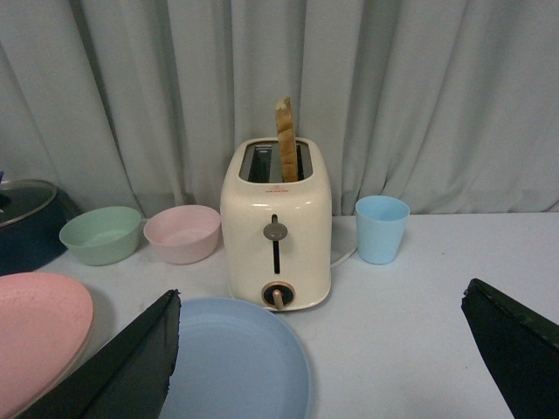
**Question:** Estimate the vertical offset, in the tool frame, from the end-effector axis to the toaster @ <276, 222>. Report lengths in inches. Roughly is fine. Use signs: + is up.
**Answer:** -5

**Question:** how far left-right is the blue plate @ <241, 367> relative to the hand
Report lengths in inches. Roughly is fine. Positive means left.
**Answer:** 2

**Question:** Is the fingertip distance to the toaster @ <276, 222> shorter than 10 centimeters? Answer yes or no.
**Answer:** No.

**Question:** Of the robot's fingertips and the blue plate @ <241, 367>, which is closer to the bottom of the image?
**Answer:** The blue plate @ <241, 367>.

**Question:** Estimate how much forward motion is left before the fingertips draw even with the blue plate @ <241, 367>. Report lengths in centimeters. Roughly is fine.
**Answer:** 16

